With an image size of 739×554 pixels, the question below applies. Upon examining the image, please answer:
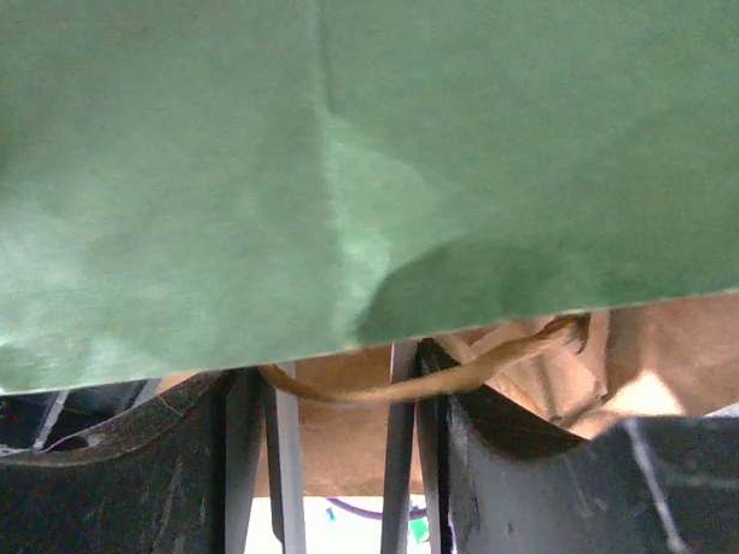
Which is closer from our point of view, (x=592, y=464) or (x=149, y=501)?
(x=592, y=464)

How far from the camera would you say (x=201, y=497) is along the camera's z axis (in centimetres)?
7.4

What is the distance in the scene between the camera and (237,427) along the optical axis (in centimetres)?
9.5

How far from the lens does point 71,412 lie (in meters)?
0.180

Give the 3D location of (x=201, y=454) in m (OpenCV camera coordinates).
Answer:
(-0.024, 0.025, 0.075)

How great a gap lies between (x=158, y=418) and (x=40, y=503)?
4.1 cm

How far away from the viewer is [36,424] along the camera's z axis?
0.564ft

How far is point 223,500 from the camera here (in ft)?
0.285

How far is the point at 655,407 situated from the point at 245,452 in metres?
0.108

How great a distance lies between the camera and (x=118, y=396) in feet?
0.582

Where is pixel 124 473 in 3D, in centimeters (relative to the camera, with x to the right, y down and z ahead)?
(-2.4, 2.0, 5.2)

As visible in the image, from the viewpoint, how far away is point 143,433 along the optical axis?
0.076 metres

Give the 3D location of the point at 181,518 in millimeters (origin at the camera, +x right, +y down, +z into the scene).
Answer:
(-24, 31, 67)

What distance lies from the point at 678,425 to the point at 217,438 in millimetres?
68

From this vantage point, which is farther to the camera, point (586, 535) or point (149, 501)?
point (149, 501)

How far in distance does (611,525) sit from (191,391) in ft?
0.275

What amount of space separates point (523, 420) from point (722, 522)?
5.2cm

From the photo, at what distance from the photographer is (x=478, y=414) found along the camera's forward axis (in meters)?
0.085

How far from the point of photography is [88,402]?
17.9 cm
